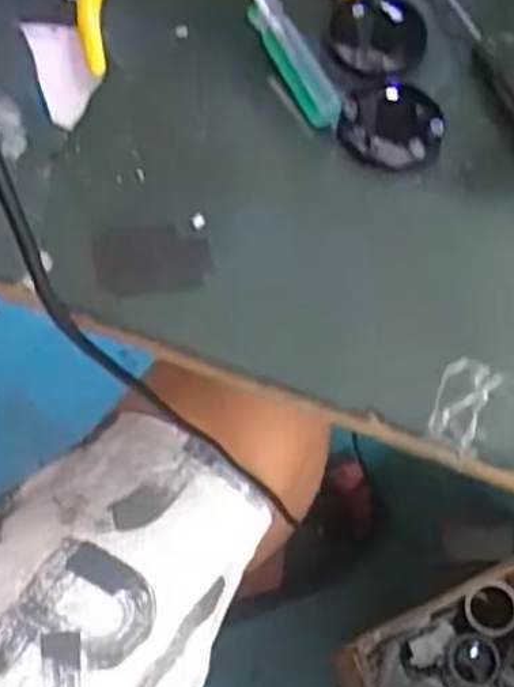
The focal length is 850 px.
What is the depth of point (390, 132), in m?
0.309
